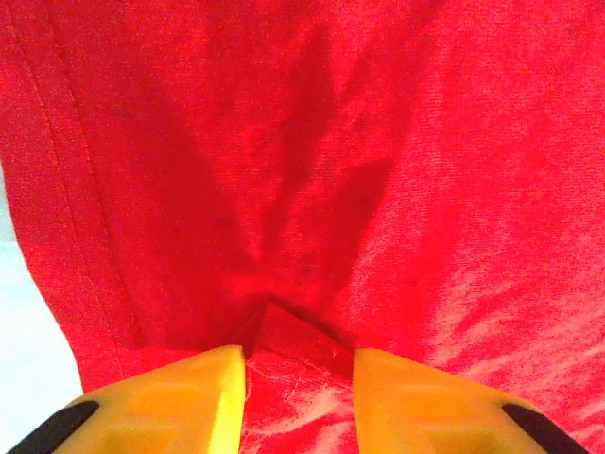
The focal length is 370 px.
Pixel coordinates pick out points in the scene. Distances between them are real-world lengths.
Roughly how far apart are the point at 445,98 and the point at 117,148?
69mm

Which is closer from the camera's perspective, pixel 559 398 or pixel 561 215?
pixel 561 215

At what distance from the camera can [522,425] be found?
0.059m

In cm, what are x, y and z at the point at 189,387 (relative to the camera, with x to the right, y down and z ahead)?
(-2.1, 3.1, 7.2)

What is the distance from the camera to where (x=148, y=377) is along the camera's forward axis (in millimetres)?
73

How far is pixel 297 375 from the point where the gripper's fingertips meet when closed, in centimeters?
0.3

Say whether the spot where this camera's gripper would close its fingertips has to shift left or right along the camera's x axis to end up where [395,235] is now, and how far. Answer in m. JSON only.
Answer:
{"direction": "right", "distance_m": 0.023}

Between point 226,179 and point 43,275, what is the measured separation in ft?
0.172

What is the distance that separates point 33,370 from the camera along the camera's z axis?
103mm

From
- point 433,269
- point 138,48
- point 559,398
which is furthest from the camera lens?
point 559,398

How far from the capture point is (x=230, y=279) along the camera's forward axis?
90mm

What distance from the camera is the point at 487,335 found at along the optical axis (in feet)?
0.332

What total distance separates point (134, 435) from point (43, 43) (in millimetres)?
73

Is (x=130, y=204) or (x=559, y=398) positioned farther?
(x=559, y=398)

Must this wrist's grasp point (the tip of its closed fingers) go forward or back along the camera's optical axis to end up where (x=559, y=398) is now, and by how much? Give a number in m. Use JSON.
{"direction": "forward", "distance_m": 0.018}

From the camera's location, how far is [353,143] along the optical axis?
0.078 meters

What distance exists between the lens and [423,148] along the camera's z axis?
8.0 centimetres

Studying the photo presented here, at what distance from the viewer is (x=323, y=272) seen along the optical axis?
0.090m

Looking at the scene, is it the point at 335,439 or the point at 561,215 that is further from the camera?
the point at 335,439

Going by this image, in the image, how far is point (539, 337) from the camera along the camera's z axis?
4.01 inches

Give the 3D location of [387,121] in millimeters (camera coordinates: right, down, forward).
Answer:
(19, -22, 76)

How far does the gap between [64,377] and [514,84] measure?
13.5cm

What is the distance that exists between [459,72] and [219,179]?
5.4cm

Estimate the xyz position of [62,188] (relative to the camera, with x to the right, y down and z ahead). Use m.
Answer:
(-0.052, -0.009, 0.082)

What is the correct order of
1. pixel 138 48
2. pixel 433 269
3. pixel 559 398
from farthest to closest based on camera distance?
pixel 559 398 → pixel 433 269 → pixel 138 48

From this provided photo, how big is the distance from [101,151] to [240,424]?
6.3 centimetres

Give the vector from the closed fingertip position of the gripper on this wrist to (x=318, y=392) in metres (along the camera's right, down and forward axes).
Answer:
(0.005, 0.008, 0.003)
